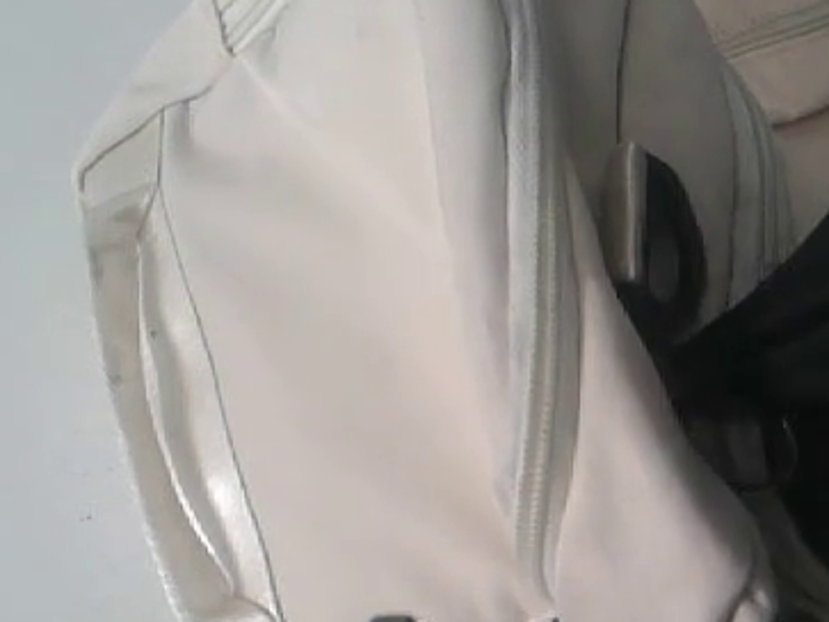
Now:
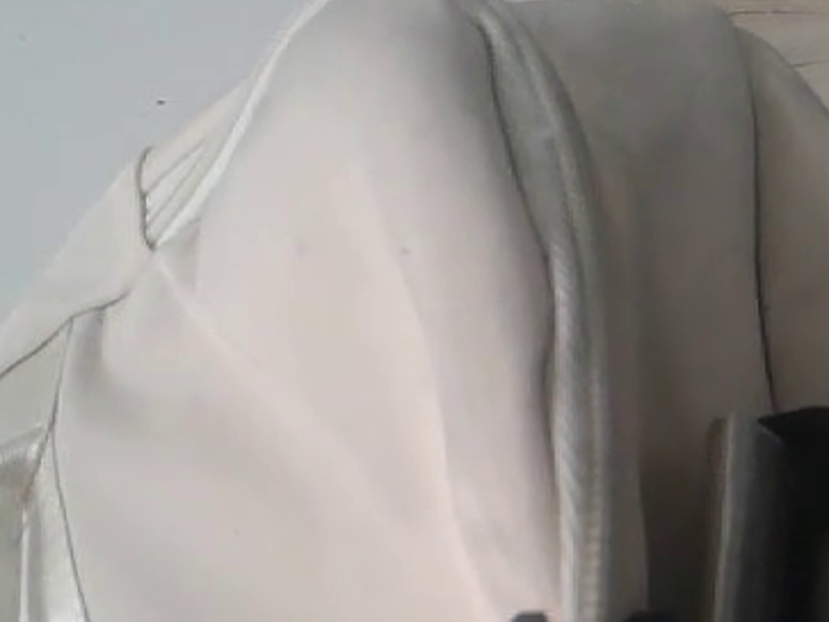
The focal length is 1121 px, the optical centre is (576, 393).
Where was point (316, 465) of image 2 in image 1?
[351, 195]
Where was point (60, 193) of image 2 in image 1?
[115, 28]
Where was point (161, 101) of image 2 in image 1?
out of view
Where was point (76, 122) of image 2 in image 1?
out of view
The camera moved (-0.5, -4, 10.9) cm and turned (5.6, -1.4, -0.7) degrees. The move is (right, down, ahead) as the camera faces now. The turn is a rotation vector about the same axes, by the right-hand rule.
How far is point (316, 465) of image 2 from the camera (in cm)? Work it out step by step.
Match in image 1: (351, 195)
Lens distortion: small
Corrected for the turn = (351, 195) rotated by (-5.6, 1.4, 0.7) degrees = (384, 305)
Disparity in y = 305 − 465 = -160 px
Pixels from centre = 305 − 393 = -88 px
Depth = (focal length × move down − pixels from centre × move ahead) ÷ disparity = (1121 × (-4) − (-88) × 10.9) ÷ (-160) = (-4484 − (-959.2)) ÷ (-160) = -3524.8 ÷ (-160) = 22.0 cm
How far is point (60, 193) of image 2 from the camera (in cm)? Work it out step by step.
Match in image 1: (115, 28)
Lens distortion: small
Corrected for the turn = (115, 28) rotated by (-5.6, 1.4, 0.7) degrees = (162, 143)
Disparity in x = 162 − 60 = 102 px
Pixels from centre = 162 − 576 = -414 px
Depth = (focal length × move right − pixels from centre × move ahead) ÷ disparity = (1121 × (-0.5) − (-414) × 10.9) ÷ 102 = (-560.5 − (-4512.6)) ÷ 102 = 3952.1 ÷ 102 = 38.7 cm
